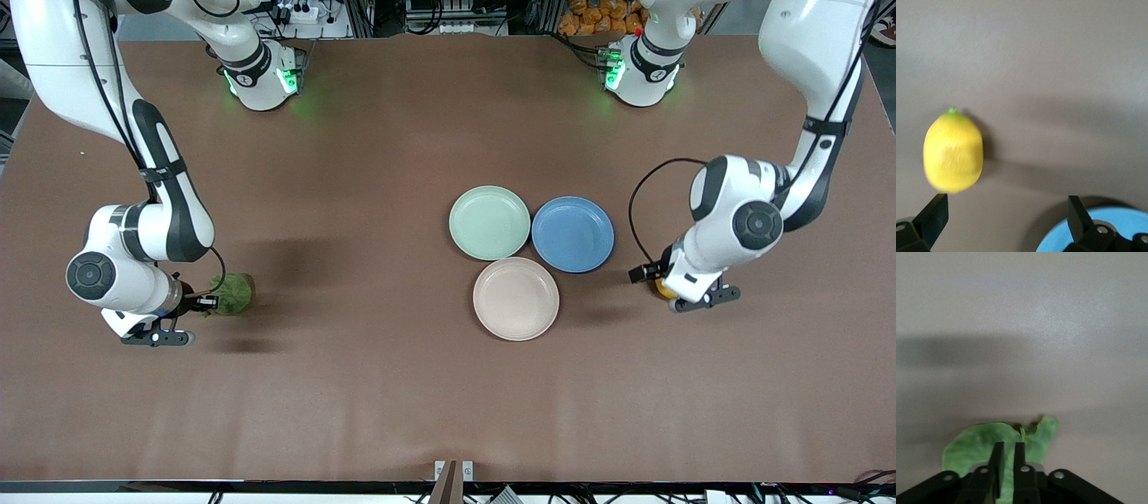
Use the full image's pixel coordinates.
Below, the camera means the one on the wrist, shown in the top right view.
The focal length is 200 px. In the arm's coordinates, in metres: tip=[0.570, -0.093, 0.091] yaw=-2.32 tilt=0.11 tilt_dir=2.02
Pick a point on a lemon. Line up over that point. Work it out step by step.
Lemon: pixel (953, 152)
Going straight down, the gripper lands at: (1015, 163)
Offset right in the picture ≈ -0.054 m
Offset up in the picture ≈ 0.035 m
Picture right, in the arm's axes = (cos(yaw), sin(yaw)) = (cos(-2.32), sin(-2.32)) = (-0.681, -0.732)
Picture up, in the arm's axes = (-sin(yaw), cos(yaw)) = (0.732, -0.681)
Move = offset right × picture right + offset up × picture up = -0.054 × (-0.681, -0.732) + 0.035 × (0.732, -0.681) = (0.062, 0.016) m
New position = tip + move = (0.570, -0.093) + (0.062, 0.016) = (0.632, -0.077) m
Distance to move = √(0.062² + 0.016²) = 0.064 m
Lined up before moving (within 0.02 m)? 0.064 ≥ 0.02, so no
